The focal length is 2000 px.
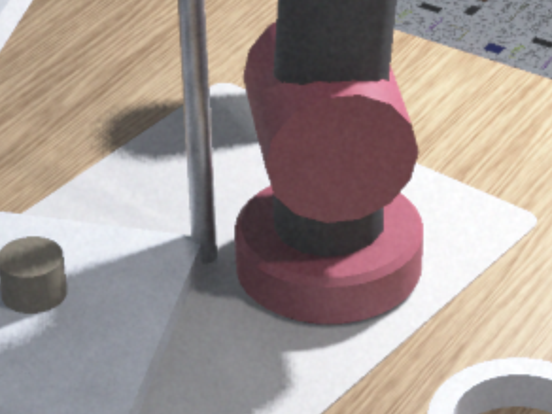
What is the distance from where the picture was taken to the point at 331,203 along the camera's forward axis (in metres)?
1.118

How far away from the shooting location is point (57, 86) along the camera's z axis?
1377 millimetres

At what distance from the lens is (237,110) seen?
1.345 meters

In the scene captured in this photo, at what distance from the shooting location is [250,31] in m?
1.430

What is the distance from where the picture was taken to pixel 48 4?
1464 mm

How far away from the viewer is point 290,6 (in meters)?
1.075
